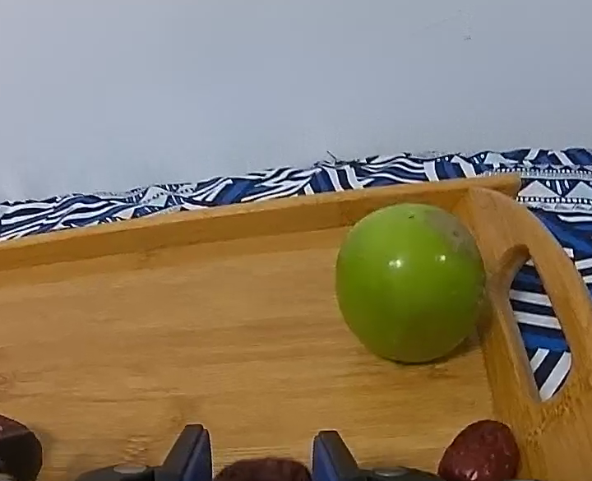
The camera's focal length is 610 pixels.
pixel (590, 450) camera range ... 14.9 cm
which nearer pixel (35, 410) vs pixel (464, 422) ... Pixel (464, 422)
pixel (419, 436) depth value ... 19.5 cm
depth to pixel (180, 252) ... 33.6 cm
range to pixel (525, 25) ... 43.9 cm
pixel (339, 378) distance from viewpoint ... 22.8 cm
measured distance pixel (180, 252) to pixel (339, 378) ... 14.3 cm
